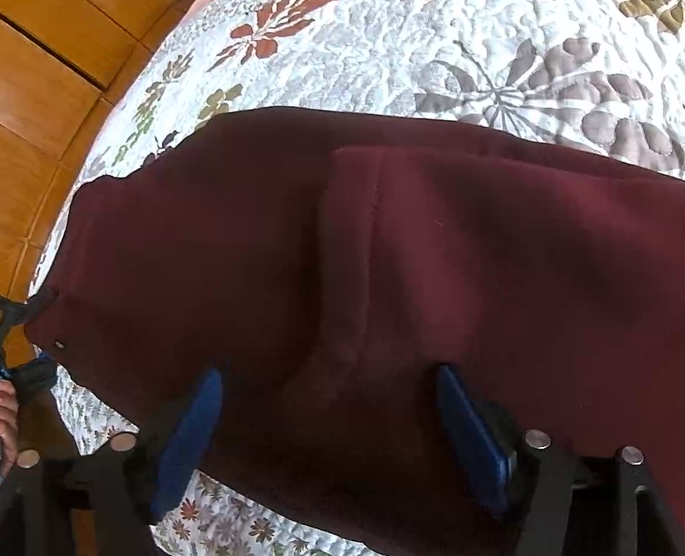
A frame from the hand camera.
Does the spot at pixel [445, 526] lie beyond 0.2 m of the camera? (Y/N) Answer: N
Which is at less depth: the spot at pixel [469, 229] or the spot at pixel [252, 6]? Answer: The spot at pixel [469, 229] sits closer.
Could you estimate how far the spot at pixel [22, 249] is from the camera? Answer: Somewhere near 1.12 m.
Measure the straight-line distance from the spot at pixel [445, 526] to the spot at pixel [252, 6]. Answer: My estimate is 0.56 m.
